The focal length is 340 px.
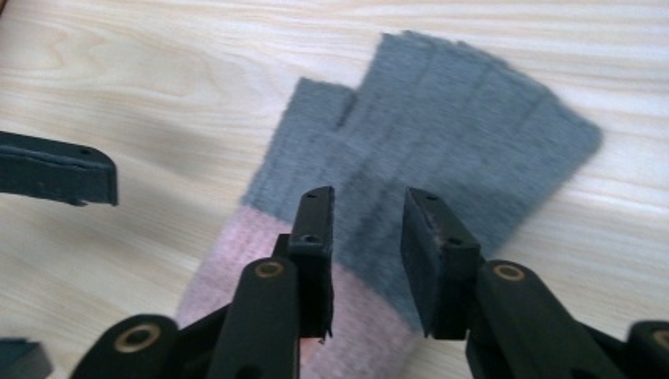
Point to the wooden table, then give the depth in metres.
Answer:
[158,78], 0.212 metres

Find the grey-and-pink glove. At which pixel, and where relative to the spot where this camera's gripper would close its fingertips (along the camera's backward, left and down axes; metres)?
(441,142), offset (-0.030, -0.036, -0.026)

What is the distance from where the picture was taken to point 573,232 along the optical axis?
131mm

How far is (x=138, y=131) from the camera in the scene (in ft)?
0.683

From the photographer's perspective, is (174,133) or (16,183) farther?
(174,133)

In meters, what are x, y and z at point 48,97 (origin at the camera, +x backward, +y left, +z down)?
(-0.240, 0.202, -0.065)

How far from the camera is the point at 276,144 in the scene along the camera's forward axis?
0.517 ft

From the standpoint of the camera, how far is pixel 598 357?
46 mm

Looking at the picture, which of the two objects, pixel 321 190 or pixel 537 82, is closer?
pixel 321 190

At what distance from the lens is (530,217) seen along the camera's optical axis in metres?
0.136

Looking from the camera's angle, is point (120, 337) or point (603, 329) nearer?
point (120, 337)

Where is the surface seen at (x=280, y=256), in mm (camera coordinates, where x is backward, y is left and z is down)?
(-81, 13, 16)

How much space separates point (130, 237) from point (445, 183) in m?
0.172

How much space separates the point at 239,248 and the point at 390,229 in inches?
2.56

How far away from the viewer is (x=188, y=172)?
19.0cm

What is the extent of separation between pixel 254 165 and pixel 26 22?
24.5 cm

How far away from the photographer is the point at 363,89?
0.160 m

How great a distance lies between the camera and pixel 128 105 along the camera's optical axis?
0.705 feet
